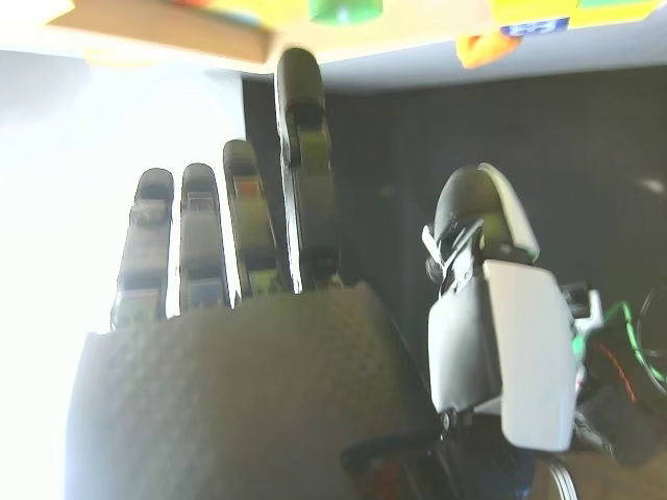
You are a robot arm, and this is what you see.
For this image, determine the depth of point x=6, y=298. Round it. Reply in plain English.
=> The z-distance from the camera to point x=6, y=298 is 0.31 meters.
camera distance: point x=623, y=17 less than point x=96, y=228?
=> Yep
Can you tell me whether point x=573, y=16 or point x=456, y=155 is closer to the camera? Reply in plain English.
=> Of point x=456, y=155 and point x=573, y=16, the one nearer the lens is point x=573, y=16.
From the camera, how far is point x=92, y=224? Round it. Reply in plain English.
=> Measured from the camera, point x=92, y=224 is 0.36 meters away.
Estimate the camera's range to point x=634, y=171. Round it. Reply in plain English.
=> Point x=634, y=171 appears at a camera distance of 0.53 meters.
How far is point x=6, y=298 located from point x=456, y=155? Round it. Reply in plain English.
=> The segment joining point x=6, y=298 and point x=456, y=155 has a length of 0.69 meters.
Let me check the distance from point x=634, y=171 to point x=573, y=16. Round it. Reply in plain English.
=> The distance of point x=634, y=171 from point x=573, y=16 is about 0.56 meters.
